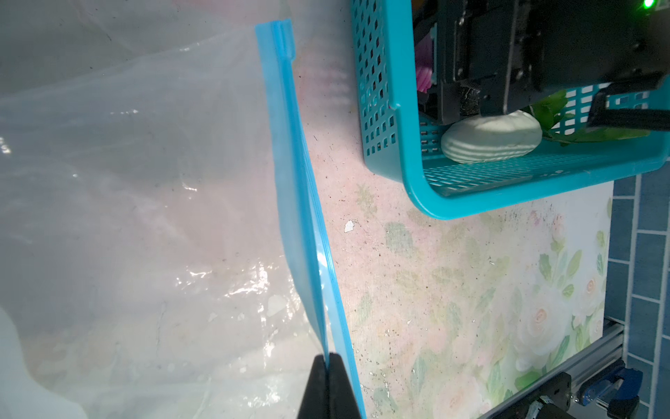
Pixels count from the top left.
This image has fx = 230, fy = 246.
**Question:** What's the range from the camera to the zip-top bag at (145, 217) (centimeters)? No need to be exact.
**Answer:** 18

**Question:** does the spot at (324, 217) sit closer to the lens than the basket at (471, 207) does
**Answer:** no

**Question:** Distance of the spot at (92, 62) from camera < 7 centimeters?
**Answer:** no

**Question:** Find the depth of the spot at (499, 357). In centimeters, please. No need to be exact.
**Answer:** 35

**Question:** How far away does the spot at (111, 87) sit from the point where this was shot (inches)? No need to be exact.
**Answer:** 6

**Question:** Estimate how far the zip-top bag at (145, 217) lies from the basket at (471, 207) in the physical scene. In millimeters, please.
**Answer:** 231

